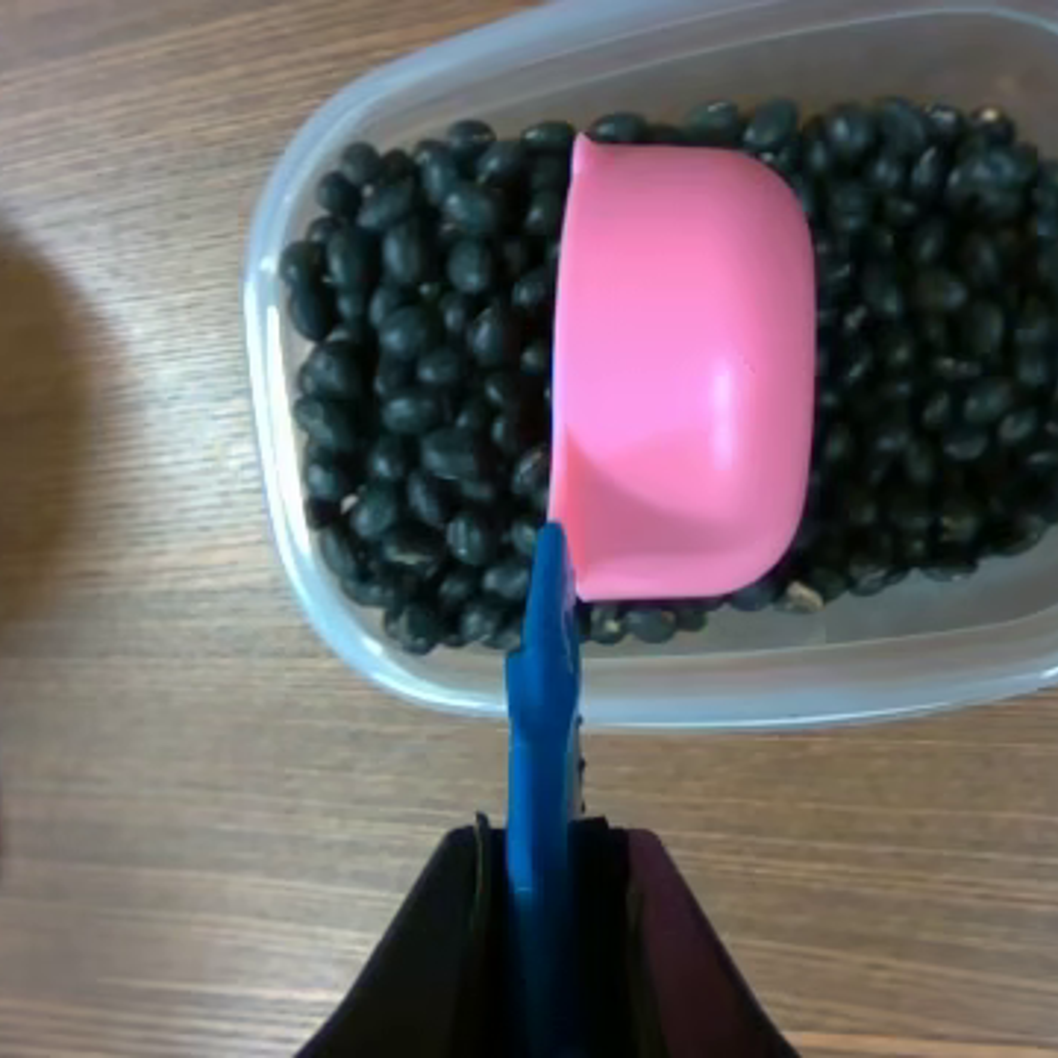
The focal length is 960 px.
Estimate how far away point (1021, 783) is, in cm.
21.3
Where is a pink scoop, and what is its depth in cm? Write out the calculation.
Pixel: (689, 260)
Endpoints: (678, 594), (689, 147)
Apparent size = √((689 − 678)² + (594 − 147)²) = 447 px
Real size ≈ 6.4 cm
Depth = focal length × real size ÷ apparent size = 960 × 6.4 ÷ 447 = 13.7 cm
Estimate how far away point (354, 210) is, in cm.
17.0
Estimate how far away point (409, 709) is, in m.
0.253
